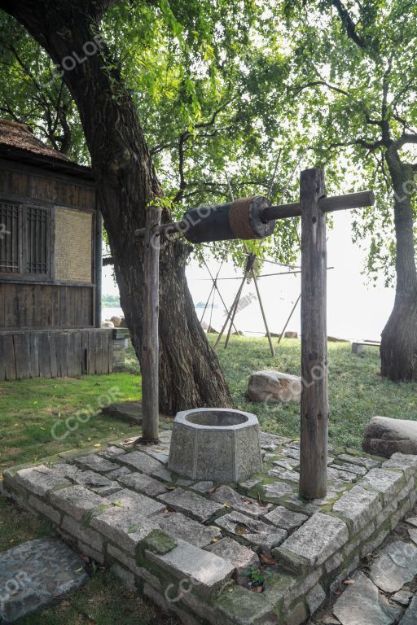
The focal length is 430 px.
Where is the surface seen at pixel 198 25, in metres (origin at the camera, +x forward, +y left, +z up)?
(6.46, 0.15, 4.36)

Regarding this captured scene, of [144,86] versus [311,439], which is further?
[144,86]

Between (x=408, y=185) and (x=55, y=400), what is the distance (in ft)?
31.1

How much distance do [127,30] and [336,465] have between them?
7.36m

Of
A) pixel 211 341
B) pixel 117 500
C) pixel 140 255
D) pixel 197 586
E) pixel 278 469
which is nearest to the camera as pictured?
pixel 197 586

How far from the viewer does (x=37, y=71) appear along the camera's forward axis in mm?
12445

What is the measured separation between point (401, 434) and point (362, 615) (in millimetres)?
2670

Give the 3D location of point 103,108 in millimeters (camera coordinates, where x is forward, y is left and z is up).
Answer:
(5977, 1470, 2865)

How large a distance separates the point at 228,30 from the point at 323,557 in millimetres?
10572

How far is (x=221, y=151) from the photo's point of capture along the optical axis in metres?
12.3

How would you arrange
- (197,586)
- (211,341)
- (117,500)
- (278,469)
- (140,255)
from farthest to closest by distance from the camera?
(211,341)
(140,255)
(278,469)
(117,500)
(197,586)

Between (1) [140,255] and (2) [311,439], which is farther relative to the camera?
(1) [140,255]

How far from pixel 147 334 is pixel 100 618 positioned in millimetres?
2920

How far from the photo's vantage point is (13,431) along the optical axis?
559cm

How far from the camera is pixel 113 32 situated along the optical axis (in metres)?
9.74

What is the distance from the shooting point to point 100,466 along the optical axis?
428 cm

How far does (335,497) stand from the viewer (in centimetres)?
366

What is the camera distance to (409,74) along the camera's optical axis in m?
9.52

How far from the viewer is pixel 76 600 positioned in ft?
8.99

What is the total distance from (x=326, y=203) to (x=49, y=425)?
470cm

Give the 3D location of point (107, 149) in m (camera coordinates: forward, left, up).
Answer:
(5.98, 1.41, 2.29)

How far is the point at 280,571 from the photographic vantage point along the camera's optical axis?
8.88 feet

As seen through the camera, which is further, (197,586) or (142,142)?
(142,142)
